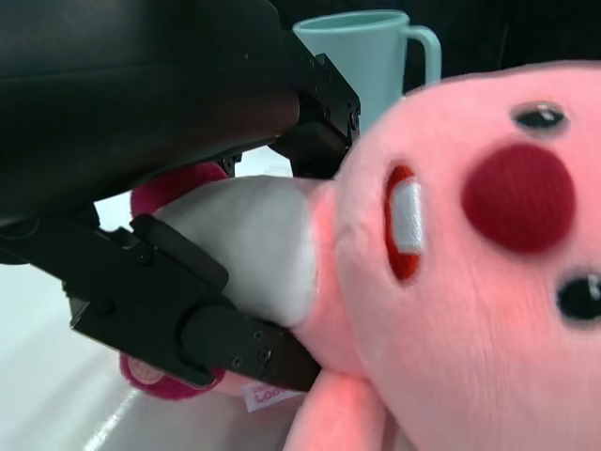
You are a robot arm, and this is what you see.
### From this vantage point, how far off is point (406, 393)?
0.074 metres

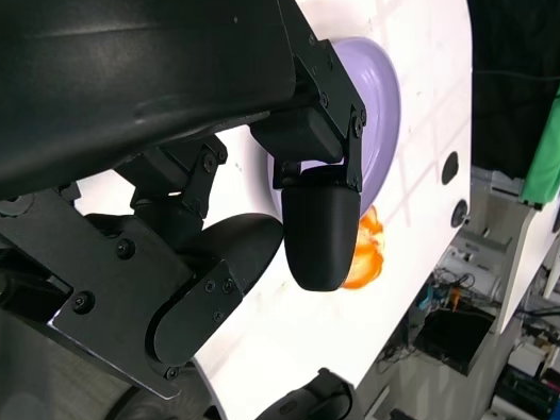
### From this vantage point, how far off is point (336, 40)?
0.374 metres

